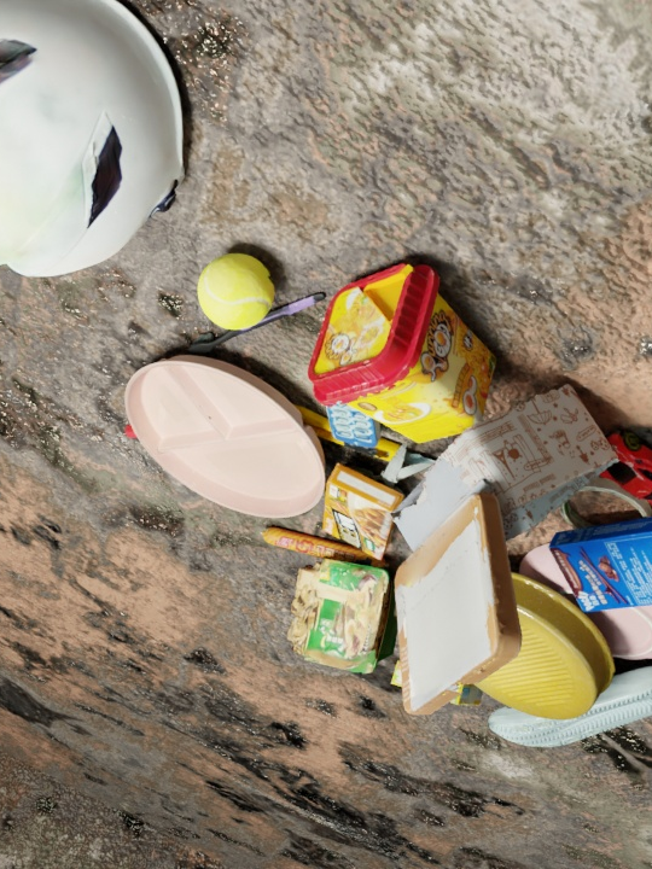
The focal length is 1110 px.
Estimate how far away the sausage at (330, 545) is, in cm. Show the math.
Edges: (261, 534), (383, 562)
Real size across the line of sight ≈ 14.6 cm
Apparent size = sqrt((383 - 261)^2 + (562 - 534)^2) = 125 px
Distance from the camera = focal length * real size / apparent size = 1110 * 14.6 / 125 = 129.6 cm
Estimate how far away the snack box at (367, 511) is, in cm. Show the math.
Edges: (324, 495), (393, 527)
Real size across the line of sight ≈ 8.0 cm
Apparent size = sqrt((393 - 324)^2 + (527 - 495)^2) = 76 px
Distance from the camera = focal length * real size / apparent size = 1110 * 8.0 / 76 = 116.8 cm
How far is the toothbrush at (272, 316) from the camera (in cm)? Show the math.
Edges: (188, 350), (324, 292)
Real size across the line of sight ≈ 13.7 cm
Apparent size = sqrt((324 - 188)^2 + (350 - 292)^2) = 148 px
Distance from the camera = focal length * real size / apparent size = 1110 * 13.7 / 148 = 102.8 cm
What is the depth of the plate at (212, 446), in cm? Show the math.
Edges: (132, 374), (323, 495)
Real size across the line of sight ≈ 23.3 cm
Apparent size = sqrt((323 - 132)^2 + (495 - 374)^2) = 226 px
Distance from the camera = focal length * real size / apparent size = 1110 * 23.3 / 226 = 114.4 cm
